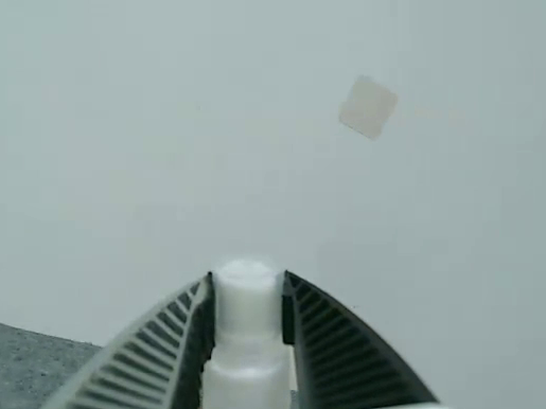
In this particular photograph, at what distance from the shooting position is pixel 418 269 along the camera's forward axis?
0.61 meters

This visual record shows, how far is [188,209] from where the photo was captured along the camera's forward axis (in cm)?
54.8

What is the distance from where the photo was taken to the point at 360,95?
537mm

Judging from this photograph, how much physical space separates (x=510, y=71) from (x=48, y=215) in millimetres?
547

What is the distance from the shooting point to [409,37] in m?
0.53

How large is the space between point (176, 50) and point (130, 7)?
0.187 feet

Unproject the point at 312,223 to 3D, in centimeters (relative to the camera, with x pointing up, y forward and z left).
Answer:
(-2.2, 57.3, -4.7)

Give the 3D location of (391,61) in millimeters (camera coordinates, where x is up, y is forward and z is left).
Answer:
(158, 530, -132)

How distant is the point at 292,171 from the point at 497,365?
0.42 meters

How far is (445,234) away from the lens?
0.60 meters

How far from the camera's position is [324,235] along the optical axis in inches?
22.85

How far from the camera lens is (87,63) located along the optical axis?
1.590 ft

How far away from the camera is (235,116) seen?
52.2 centimetres

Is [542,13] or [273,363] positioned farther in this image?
[542,13]

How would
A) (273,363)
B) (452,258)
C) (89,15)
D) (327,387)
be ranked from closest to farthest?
(327,387) < (273,363) < (89,15) < (452,258)

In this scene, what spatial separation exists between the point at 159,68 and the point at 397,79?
0.852 feet

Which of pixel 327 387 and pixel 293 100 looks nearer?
pixel 327 387

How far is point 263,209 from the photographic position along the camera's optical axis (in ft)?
1.84

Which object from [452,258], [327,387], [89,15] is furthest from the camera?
[452,258]

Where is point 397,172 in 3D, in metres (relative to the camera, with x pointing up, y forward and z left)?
(0.039, 0.569, -0.148)

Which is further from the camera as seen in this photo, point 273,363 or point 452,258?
point 452,258

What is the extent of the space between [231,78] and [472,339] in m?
0.48

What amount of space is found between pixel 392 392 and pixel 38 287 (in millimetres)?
518
